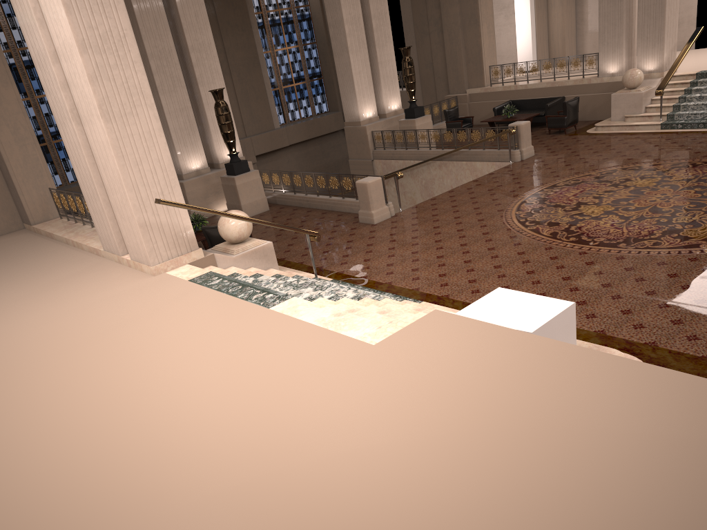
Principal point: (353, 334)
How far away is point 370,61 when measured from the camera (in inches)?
699

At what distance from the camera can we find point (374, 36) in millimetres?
17251

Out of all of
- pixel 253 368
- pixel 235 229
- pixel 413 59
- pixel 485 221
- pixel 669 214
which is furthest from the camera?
pixel 413 59

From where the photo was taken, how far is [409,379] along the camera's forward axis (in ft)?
14.4

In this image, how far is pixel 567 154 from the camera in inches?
552

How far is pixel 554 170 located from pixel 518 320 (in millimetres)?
8859

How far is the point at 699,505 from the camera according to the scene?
2891 mm

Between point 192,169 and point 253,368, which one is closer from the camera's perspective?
point 253,368

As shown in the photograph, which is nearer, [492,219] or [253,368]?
[253,368]

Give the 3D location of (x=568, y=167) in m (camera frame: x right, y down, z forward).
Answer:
(4.57, -3.56, 12.93)

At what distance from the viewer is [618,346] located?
6138mm

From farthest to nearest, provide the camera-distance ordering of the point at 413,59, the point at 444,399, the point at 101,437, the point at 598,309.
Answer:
the point at 413,59 → the point at 598,309 → the point at 101,437 → the point at 444,399

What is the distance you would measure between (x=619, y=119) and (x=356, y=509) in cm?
1552

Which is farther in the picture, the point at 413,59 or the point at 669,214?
the point at 413,59

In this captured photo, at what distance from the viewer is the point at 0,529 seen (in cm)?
369

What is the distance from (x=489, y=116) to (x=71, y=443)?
1826cm

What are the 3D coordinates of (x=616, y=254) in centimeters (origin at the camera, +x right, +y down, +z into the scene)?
(357, -108, 824)

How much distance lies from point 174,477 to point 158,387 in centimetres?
134

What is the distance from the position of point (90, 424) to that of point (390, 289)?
4.87 meters

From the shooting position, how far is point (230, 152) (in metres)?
13.8

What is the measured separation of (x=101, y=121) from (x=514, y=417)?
5.91 meters

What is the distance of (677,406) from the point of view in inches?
141

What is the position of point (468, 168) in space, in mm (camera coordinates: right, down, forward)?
(2898, -4188, 15332)
